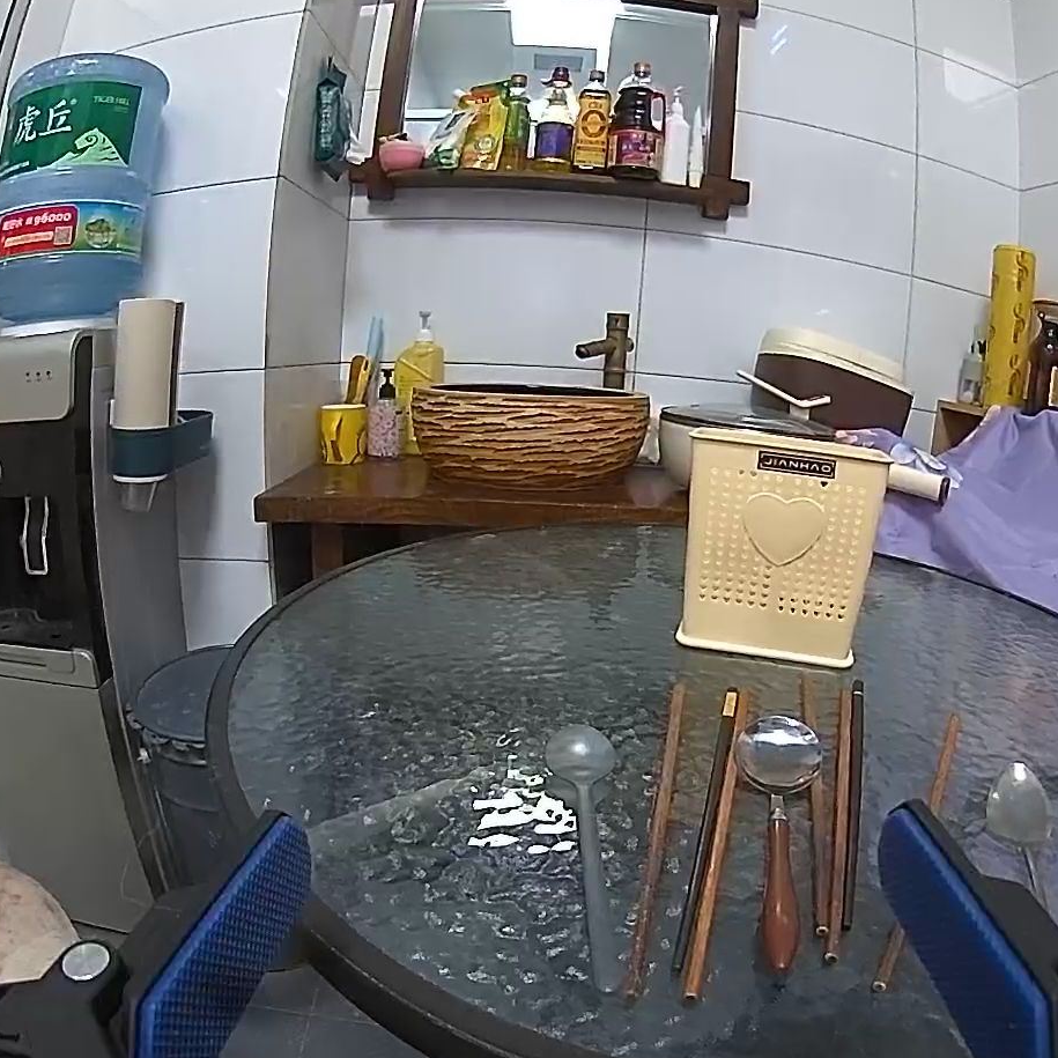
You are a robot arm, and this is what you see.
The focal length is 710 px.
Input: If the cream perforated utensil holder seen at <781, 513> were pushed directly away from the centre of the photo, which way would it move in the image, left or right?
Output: Right
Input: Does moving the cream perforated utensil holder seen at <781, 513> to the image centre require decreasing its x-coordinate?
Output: Yes
